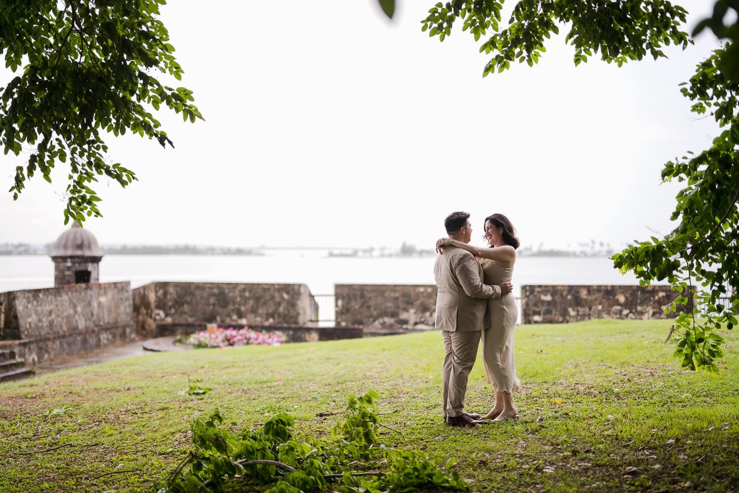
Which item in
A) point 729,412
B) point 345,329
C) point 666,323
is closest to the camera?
point 729,412

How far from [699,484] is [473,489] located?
1.45 m

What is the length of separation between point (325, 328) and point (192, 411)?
35.1ft

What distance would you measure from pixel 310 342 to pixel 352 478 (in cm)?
1285

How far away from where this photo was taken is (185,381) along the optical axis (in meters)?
8.96

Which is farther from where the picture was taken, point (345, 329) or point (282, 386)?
point (345, 329)

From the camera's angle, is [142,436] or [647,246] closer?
[647,246]

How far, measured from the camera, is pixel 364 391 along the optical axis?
7.24 metres

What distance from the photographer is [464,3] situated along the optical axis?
6.09 meters

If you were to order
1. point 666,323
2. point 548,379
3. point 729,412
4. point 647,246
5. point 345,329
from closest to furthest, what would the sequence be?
point 647,246 → point 729,412 → point 548,379 → point 666,323 → point 345,329

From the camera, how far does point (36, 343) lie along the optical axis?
1296 cm

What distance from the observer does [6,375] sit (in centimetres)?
1095

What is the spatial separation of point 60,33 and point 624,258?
619 centimetres

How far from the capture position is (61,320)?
45.9 feet

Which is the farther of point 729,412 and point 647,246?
point 729,412

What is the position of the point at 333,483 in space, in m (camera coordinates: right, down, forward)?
(-0.26, 1.75, 4.00)

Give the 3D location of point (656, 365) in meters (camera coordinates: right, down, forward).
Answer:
(3.89, 1.61, 7.37)

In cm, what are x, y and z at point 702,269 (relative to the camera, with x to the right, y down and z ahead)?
(266, 18, 434)

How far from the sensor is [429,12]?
608 centimetres

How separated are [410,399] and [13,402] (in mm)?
5897

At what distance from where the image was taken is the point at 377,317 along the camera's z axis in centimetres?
1742

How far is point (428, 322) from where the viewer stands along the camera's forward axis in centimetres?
1703

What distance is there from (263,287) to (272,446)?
14.0 metres
